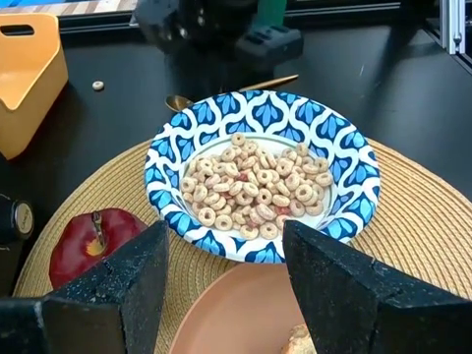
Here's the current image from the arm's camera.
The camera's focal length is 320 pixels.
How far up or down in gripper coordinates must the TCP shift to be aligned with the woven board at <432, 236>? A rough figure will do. 3 inches down
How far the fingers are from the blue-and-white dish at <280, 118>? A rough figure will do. 9 inches
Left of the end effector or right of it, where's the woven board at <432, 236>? right
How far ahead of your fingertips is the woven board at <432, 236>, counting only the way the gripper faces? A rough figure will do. 5 inches
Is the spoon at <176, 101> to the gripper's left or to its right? left
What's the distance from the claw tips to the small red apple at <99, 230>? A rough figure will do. 4 inches
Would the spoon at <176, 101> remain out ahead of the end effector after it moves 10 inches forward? yes
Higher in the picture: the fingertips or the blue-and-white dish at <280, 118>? the blue-and-white dish at <280, 118>
